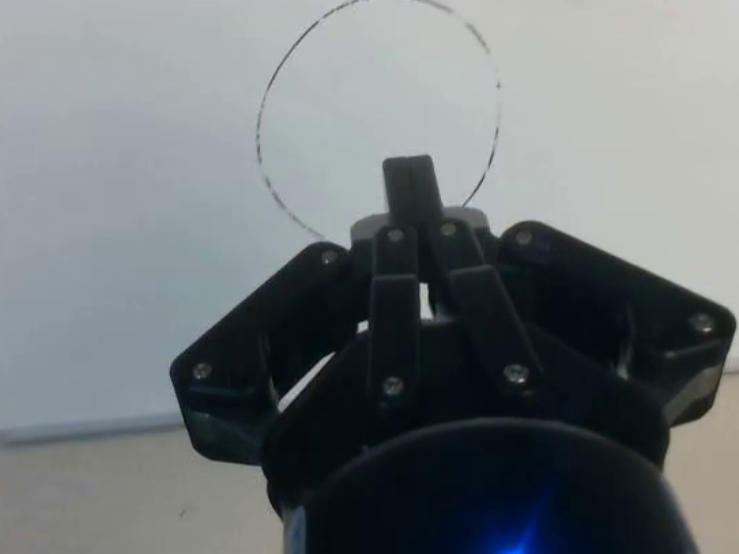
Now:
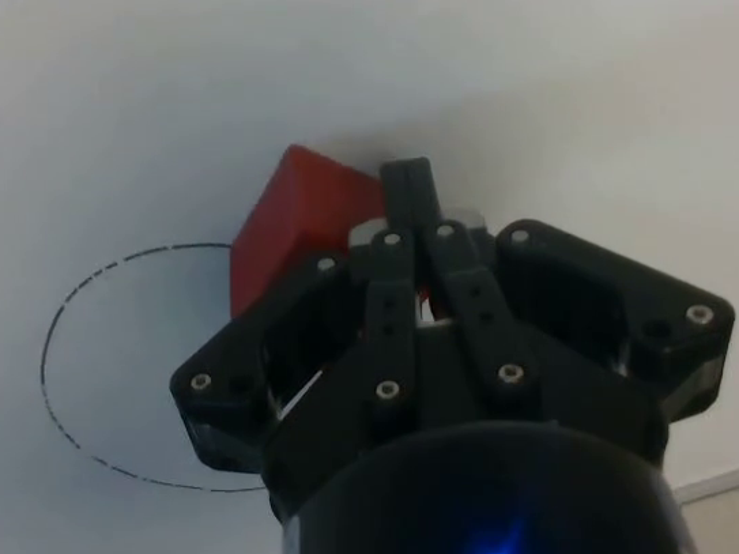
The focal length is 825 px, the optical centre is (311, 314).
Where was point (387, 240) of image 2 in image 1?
moved
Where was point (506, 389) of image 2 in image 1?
moved
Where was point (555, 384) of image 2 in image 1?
moved
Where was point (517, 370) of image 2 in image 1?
moved
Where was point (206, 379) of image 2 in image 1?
moved
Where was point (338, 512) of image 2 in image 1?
on the gripper
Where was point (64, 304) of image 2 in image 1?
[316, 25]
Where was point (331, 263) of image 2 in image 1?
moved
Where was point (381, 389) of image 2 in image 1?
moved
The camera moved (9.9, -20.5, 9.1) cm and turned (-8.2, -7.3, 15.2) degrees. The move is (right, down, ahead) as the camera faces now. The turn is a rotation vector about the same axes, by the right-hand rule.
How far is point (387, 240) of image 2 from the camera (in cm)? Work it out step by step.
Same point in image 1: it moved, so can't triangulate
Depth by eye ≈ 18.7 cm
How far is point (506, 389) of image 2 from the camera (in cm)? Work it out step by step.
Same point in image 1: it moved, so can't triangulate
Depth by eye ≈ 12.9 cm
